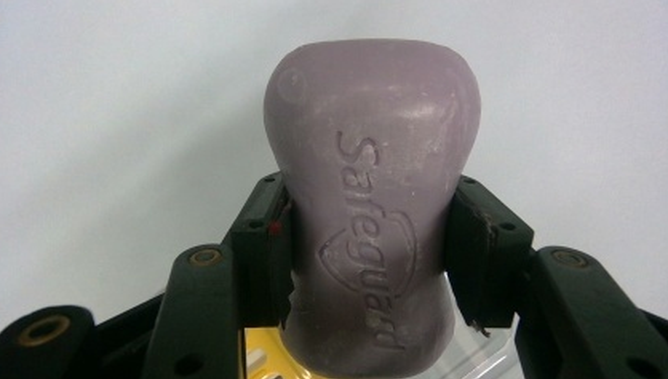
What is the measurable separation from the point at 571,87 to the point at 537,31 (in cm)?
3.6

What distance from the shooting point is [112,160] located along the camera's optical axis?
0.656 feet

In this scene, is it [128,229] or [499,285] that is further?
[128,229]

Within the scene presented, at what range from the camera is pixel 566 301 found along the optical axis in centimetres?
5.8

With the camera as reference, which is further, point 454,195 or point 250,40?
point 250,40

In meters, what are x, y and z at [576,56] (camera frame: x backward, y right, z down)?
(-0.191, 0.135, -0.074)

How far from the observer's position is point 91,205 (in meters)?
0.200

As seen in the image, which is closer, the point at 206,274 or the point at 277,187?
the point at 206,274

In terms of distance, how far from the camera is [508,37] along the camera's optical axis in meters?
0.193

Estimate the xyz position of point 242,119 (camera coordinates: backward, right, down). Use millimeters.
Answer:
(-198, -52, -40)

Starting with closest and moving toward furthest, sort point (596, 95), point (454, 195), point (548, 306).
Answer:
point (548, 306), point (454, 195), point (596, 95)

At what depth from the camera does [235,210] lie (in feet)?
0.650

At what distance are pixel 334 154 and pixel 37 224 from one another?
215 mm

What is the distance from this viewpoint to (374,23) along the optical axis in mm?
195

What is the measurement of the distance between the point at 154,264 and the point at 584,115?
25.7 cm

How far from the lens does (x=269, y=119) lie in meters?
0.084

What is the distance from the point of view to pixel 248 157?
0.648ft

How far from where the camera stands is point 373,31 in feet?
0.640

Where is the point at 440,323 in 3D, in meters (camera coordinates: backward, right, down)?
(-0.092, 0.028, 0.036)

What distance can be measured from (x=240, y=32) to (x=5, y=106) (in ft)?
0.473

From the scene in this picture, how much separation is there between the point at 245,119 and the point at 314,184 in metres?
0.131

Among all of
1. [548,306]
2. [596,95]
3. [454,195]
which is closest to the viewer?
[548,306]

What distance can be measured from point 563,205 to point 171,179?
0.728ft
